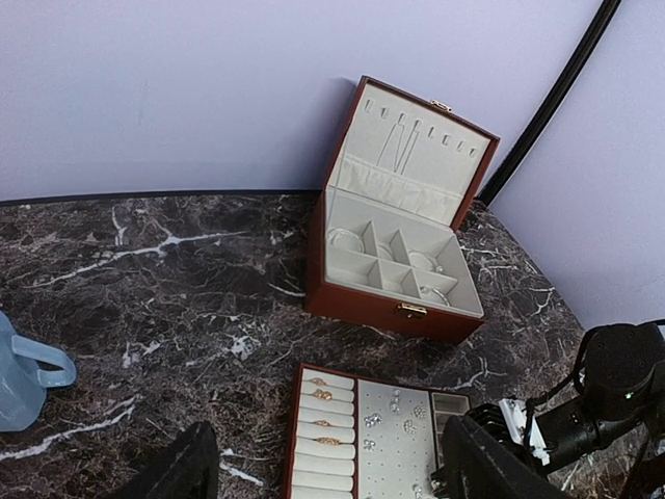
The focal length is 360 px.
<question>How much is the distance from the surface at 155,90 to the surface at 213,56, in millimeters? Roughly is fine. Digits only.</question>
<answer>83</answer>
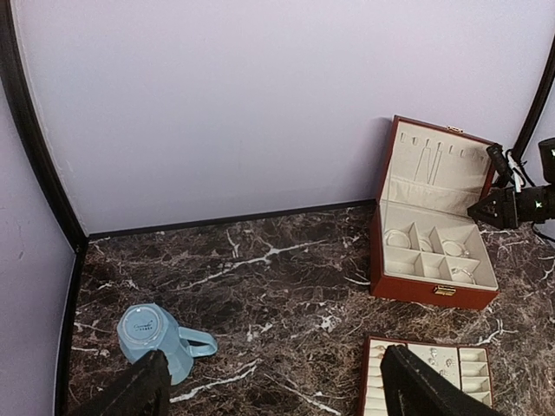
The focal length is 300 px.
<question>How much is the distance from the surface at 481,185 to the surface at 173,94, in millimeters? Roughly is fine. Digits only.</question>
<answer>597</answer>
